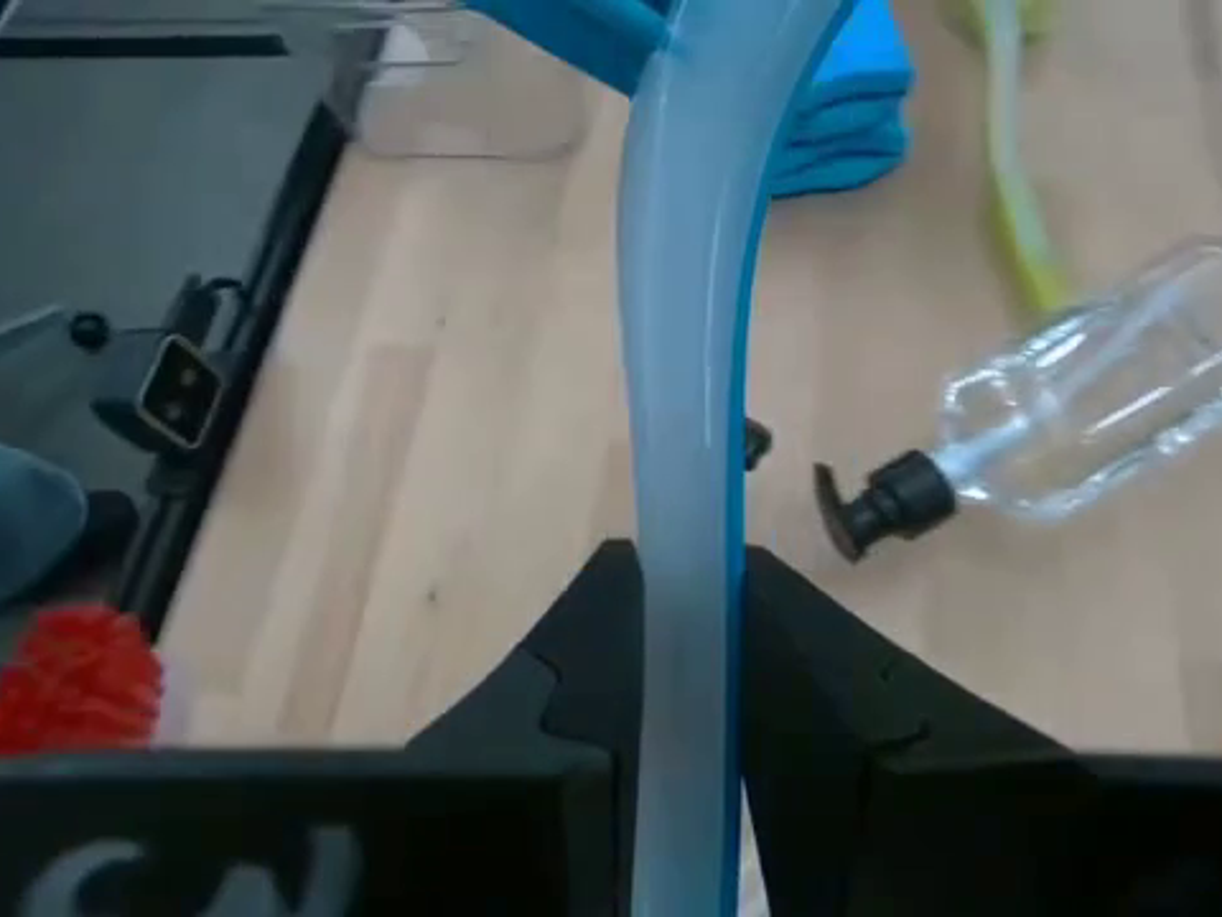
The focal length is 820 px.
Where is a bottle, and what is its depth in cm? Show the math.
Pixel: (1144, 370)
Edge pixels: (1021, 342), (1106, 493)
Apparent size = sqrt((1106 - 1021)^2 + (493 - 342)^2) = 173 px
Real size: about 7.2 cm
Distance from the camera = focal length * real size / apparent size = 820 * 7.2 / 173 = 34.1 cm
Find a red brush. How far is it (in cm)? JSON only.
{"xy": [75, 699], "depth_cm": 20.3}
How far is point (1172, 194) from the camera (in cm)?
42.5
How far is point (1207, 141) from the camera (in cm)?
43.9
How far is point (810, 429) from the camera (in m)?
0.38
